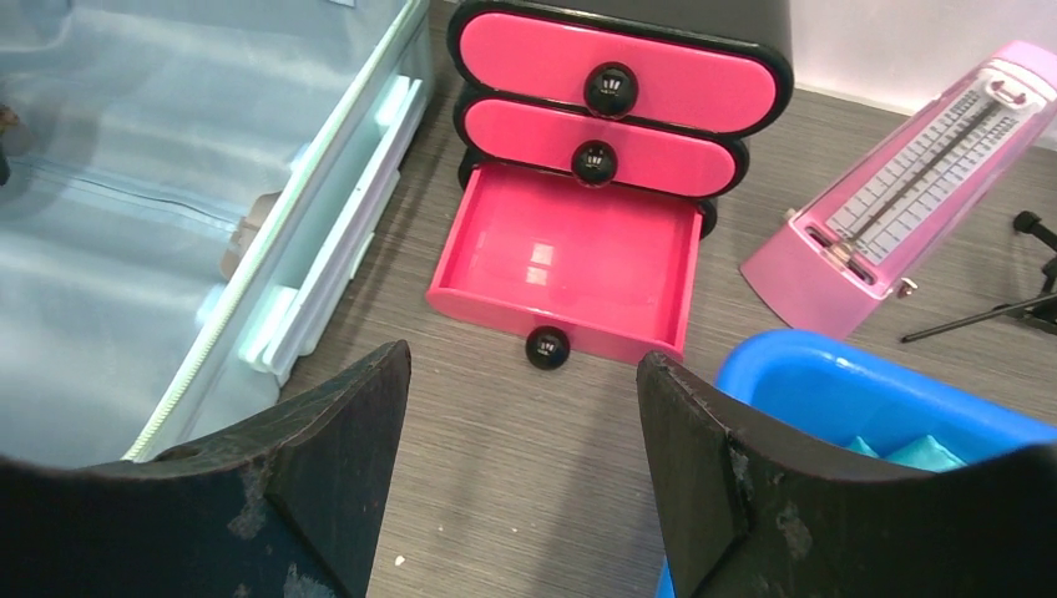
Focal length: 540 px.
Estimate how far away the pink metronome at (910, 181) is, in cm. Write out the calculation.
Physical span ≈ 6.4 cm
Edges: (880, 142), (950, 231)
Apparent span = √((950 − 880)² + (231 − 142)²) = 113 px
Depth = focal length × physical span / apparent span = 540 × 6.4 / 113 = 30.6 cm
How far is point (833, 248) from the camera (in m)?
0.36
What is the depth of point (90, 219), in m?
0.40
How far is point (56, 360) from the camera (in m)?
0.35
